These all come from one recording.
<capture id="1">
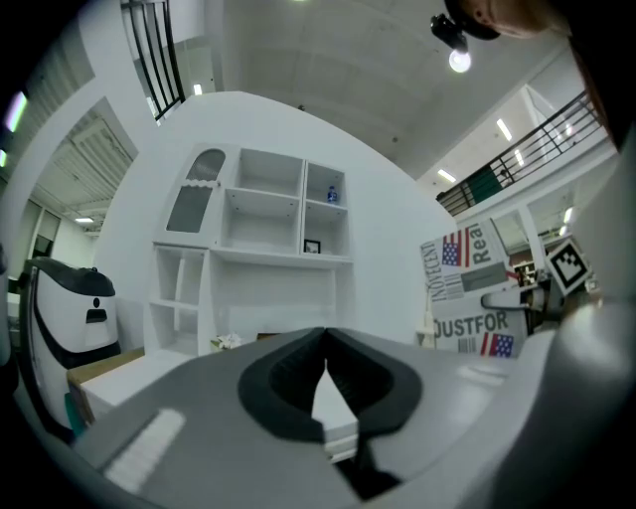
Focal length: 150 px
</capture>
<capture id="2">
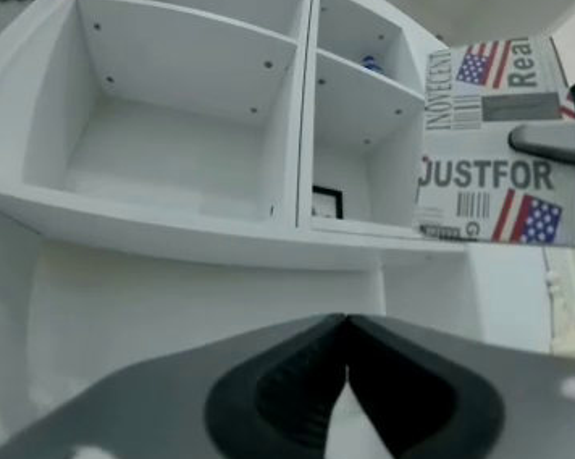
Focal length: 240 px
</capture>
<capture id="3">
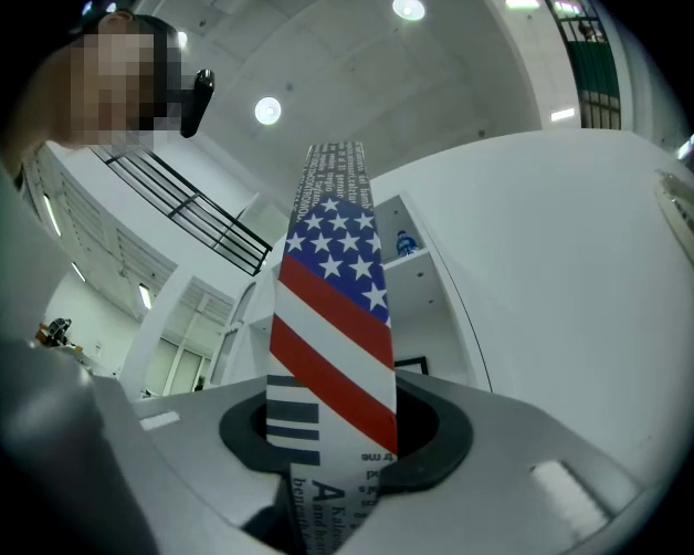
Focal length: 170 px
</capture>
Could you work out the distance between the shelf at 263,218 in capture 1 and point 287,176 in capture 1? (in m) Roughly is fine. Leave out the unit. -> 0.39
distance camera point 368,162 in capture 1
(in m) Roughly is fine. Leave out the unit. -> 1.58
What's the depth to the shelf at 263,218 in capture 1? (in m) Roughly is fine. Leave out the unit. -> 1.05
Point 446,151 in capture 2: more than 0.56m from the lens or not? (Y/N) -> N.
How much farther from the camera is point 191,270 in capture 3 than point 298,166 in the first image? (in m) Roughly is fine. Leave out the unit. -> 0.68
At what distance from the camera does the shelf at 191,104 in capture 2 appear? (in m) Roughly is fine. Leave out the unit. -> 0.52
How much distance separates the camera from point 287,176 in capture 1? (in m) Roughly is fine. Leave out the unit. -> 1.10
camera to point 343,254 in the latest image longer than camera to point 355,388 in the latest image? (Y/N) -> Y.
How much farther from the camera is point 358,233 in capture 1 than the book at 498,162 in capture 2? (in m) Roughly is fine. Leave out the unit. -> 1.08
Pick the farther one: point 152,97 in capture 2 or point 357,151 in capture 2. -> point 357,151 in capture 2
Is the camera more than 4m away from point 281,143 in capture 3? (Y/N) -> N.
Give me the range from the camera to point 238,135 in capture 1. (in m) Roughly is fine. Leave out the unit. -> 1.10
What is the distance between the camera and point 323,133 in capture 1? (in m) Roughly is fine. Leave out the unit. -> 1.46
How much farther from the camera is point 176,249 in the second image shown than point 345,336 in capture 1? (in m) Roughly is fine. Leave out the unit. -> 0.28
